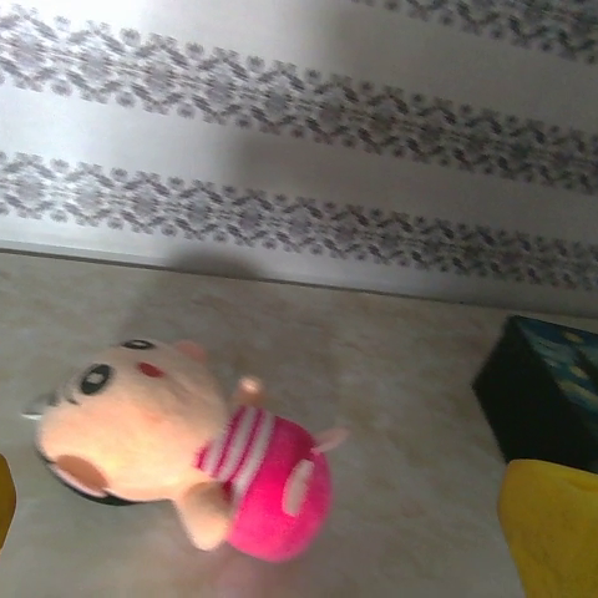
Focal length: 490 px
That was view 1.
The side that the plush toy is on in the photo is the left.
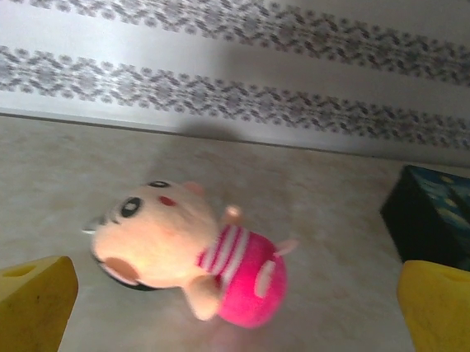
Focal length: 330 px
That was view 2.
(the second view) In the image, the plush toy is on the left.
